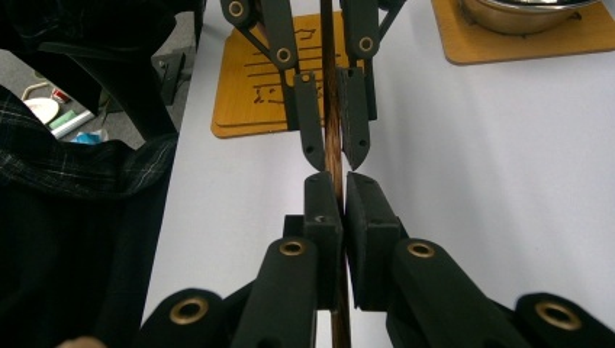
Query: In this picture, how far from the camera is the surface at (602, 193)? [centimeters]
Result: 21 centimeters.
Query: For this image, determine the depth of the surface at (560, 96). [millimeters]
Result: 249 millimeters.
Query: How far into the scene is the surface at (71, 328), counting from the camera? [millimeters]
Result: 281 millimeters.
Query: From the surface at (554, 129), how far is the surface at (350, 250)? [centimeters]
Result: 24 centimeters.
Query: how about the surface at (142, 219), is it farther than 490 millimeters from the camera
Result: Nope.
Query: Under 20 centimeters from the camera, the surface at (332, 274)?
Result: Yep.
